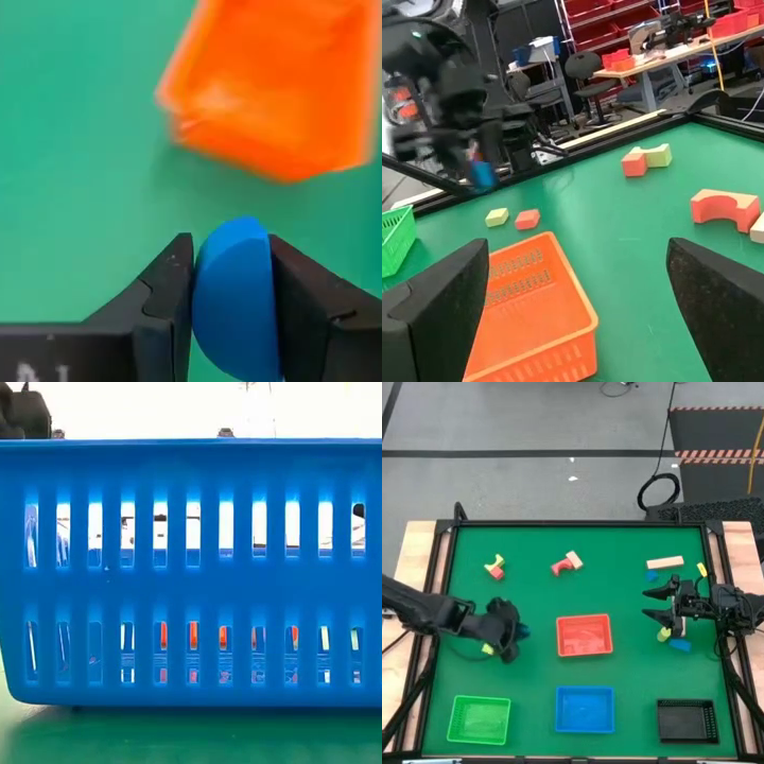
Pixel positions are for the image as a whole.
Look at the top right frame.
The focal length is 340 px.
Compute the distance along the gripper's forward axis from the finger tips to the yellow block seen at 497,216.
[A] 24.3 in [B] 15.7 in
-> [B]
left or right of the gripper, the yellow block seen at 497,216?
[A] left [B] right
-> [A]
